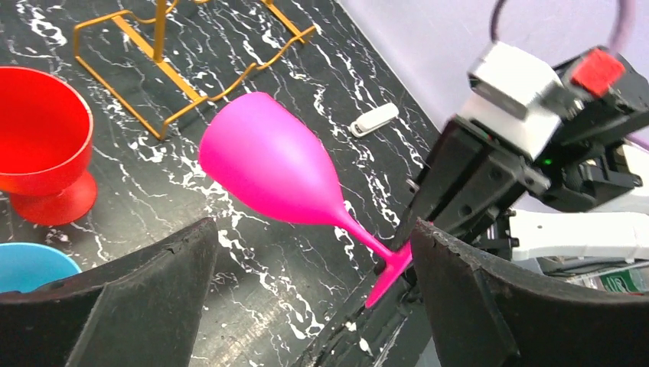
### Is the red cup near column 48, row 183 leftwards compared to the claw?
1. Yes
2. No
1. Yes

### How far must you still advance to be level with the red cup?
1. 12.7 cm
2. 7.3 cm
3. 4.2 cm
2. 7.3 cm

